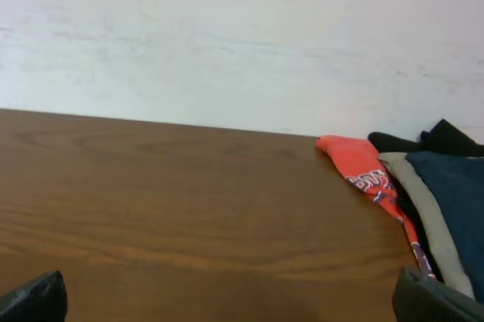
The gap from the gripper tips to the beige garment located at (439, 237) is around 31.9 cm.
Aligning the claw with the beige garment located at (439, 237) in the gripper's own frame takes 21.1 cm to the right and 12.3 cm down.
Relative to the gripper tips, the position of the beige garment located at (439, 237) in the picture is higher.
